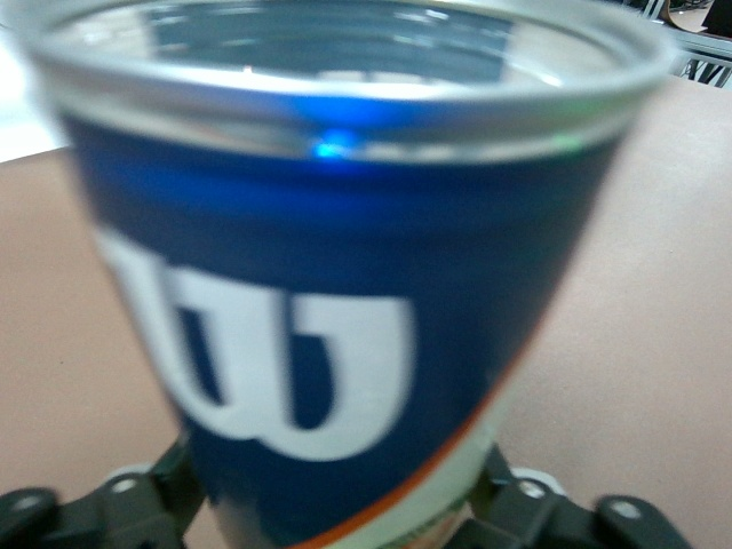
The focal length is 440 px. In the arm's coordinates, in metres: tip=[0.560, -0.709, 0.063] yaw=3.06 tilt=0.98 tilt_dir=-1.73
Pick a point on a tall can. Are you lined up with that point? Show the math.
Tall can: pixel (341, 191)
Spot straight below the gripper: (341, 447)
Gap right in the image: about -0.006 m
Gap up in the image: about 0.037 m
Image right, in the arm's axes = (cos(yaw), sin(yaw)) = (cos(3.06), sin(3.06)) = (-0.997, 0.082)
Image up, in the arm's axes = (-sin(yaw), cos(yaw)) = (-0.082, -0.997)
Move = gap right * image right + gap up * image up = -0.006 * (-0.997, 0.082) + 0.037 * (-0.082, -0.997) = (0.003, -0.037) m
Goal = tip + move = (0.560, -0.709) + (0.003, -0.037) = (0.563, -0.746) m
Distance to move = sqrt(0.003^2 + (-0.037)^2) = 0.037 m
Lined up (within 0.02 m)? 0.037 >= 0.02, so no
